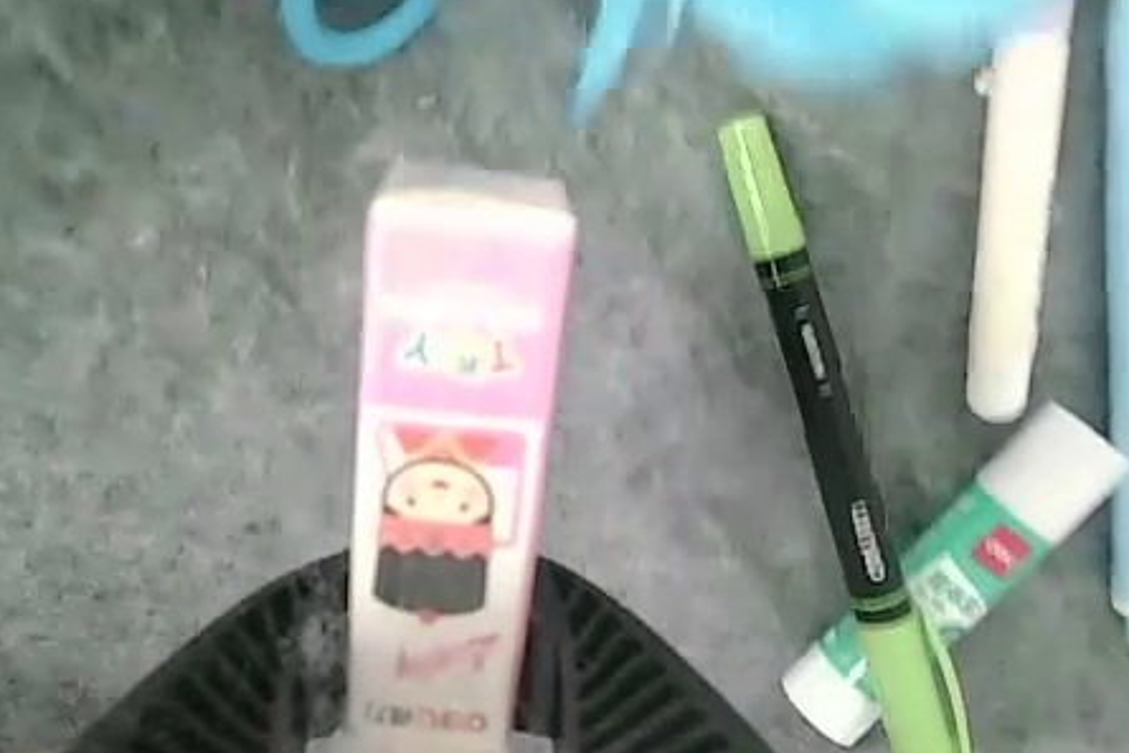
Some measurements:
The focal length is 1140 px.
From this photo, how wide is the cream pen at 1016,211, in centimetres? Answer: Roughly 1.3 centimetres.
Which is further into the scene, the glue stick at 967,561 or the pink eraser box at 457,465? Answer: The glue stick.
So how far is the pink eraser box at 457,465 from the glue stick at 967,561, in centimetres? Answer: Roughly 15.6 centimetres.
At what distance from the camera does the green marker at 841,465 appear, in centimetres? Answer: Roughly 21.9 centimetres.
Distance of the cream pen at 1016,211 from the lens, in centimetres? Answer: Roughly 21.2 centimetres.
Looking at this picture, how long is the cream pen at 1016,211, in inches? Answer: Roughly 2.9 inches.
